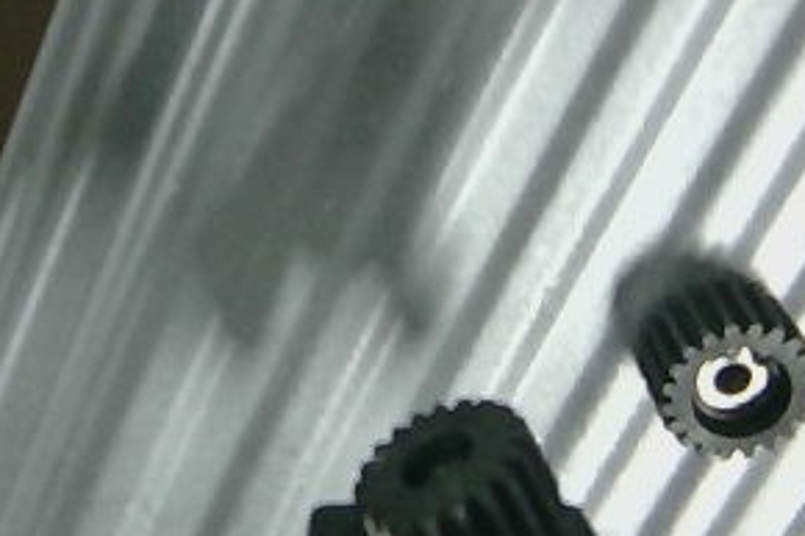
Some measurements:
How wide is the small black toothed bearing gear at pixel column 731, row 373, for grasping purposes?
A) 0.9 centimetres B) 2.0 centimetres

B)

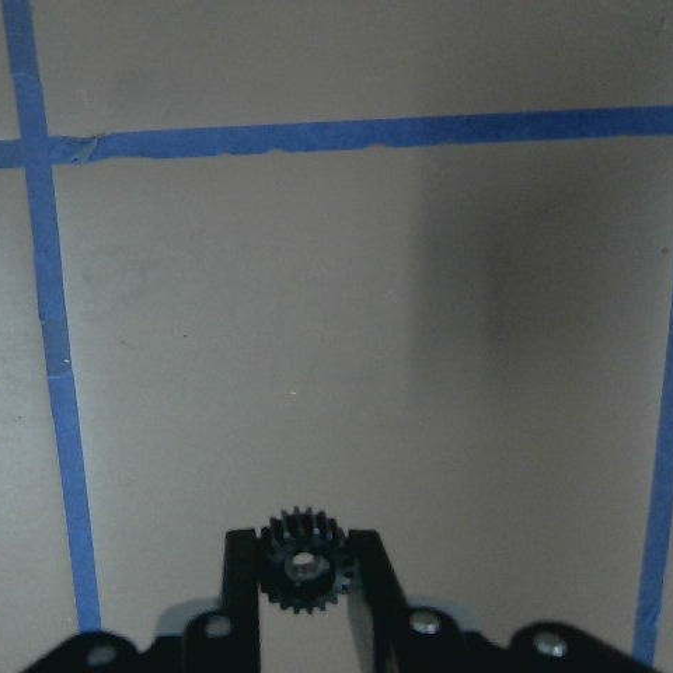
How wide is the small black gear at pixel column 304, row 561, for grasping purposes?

1.9 centimetres

